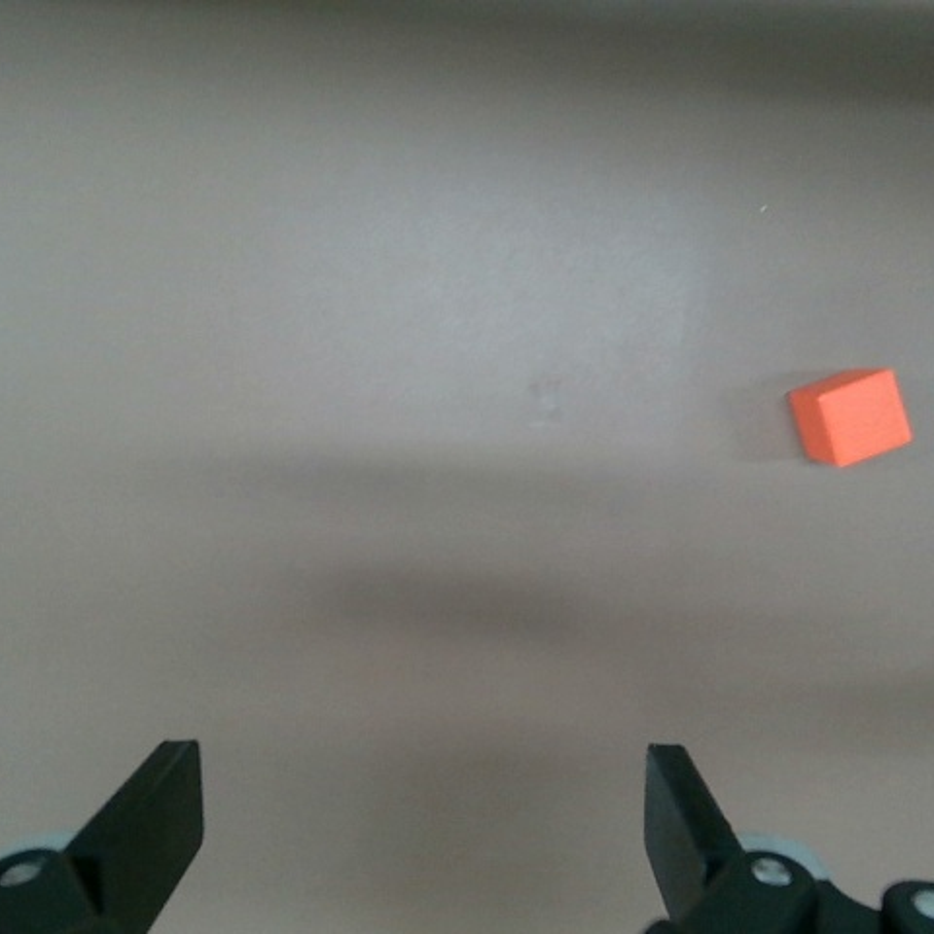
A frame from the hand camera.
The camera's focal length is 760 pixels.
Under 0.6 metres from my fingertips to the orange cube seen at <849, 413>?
Yes
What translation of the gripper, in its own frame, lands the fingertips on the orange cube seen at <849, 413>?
Right: 0.246 metres, up: 0.074 metres and forward: 0.316 metres
